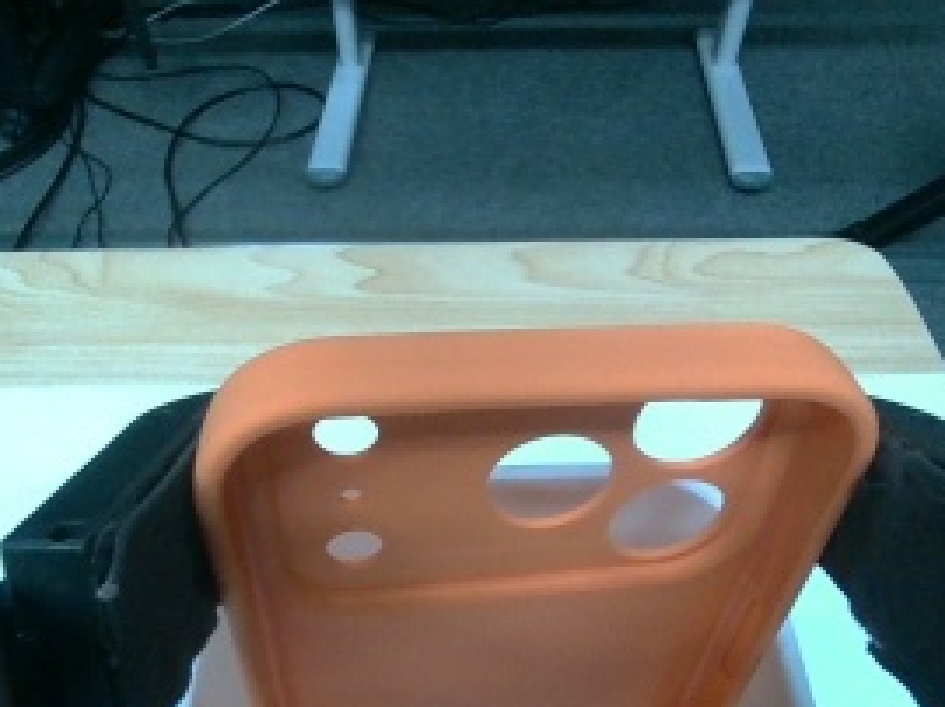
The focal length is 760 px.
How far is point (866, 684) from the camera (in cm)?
21.2
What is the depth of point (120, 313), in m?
0.330
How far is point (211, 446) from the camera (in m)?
0.073
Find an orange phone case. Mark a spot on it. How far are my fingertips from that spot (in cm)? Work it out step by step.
Where the fingertips would meet: pixel (510, 441), depth ≈ 11.2 cm
Orange phone case: pixel (505, 617), depth ≈ 9.6 cm
Forward = object depth − fingertip depth = 9.6 − 11.2 = -1.6 cm
Right of the fingertips ≈ -0.2 cm
Down from the fingertips ≈ 2.1 cm
Straight-line distance = √(forward² + right² + down²) = √((-1.6)² + (-0.2)² + 2.1²) = 2.6 cm
